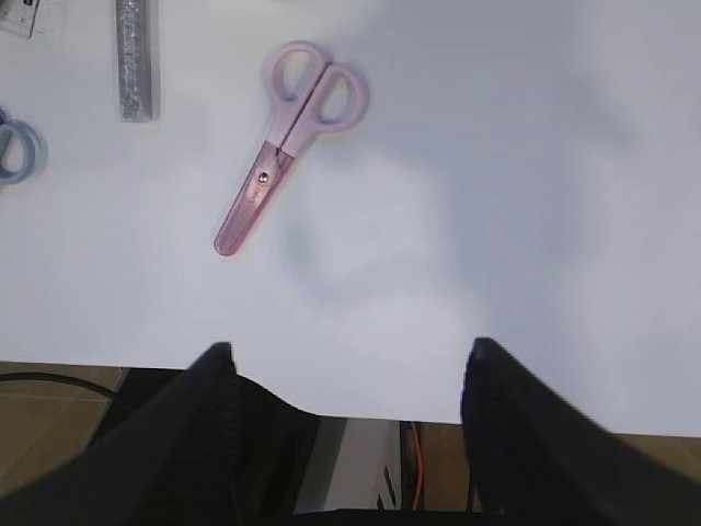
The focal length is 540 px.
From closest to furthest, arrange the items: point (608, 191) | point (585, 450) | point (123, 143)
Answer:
point (585, 450) → point (608, 191) → point (123, 143)

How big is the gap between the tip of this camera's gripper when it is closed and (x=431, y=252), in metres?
0.18

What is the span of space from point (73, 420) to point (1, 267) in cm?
111.1

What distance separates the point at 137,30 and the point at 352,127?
0.399ft

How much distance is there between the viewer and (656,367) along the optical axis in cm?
28.6

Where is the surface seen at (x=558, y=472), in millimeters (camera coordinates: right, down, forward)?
(27, 30, 72)

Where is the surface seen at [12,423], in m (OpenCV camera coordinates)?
(-0.807, 0.429, 1.284)

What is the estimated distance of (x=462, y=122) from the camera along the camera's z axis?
0.28m

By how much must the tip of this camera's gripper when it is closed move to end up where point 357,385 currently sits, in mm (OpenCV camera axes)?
(4, 56, 188)

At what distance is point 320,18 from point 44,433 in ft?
4.44

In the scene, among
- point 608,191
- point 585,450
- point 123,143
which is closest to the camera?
point 585,450

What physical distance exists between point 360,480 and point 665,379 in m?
0.52

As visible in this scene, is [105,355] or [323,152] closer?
[323,152]

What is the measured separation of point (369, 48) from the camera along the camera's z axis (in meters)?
0.28

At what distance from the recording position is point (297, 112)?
0.926 feet

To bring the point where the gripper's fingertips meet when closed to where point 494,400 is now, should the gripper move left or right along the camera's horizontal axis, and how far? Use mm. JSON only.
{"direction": "right", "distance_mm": 27}

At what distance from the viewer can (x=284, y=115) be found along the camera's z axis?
0.931 ft

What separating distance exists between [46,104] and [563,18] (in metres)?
0.28

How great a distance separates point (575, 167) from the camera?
274mm

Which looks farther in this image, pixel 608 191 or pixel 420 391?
pixel 420 391

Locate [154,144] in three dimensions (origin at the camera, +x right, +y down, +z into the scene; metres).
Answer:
(-0.110, -0.055, 0.300)

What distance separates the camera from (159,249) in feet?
1.02

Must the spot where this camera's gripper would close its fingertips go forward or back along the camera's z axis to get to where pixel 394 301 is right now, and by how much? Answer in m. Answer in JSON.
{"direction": "forward", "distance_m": 0.177}

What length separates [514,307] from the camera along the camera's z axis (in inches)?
11.41

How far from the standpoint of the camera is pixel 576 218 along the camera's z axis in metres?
0.28

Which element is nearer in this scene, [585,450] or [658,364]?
[585,450]

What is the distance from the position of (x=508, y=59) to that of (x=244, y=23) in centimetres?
13.7
